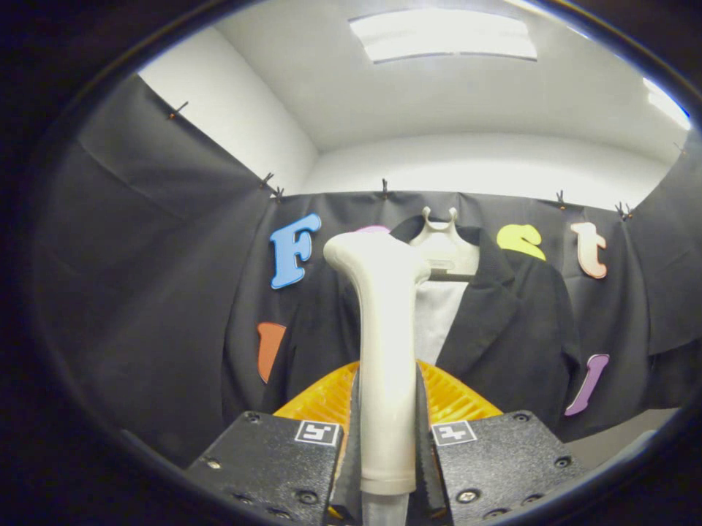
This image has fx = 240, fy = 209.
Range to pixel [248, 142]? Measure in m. 1.567 meters from the camera.
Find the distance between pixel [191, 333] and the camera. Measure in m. Maybe 0.735 meters.
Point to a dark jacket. [517, 321]
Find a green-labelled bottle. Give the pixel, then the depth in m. I can't spot any green-labelled bottle.
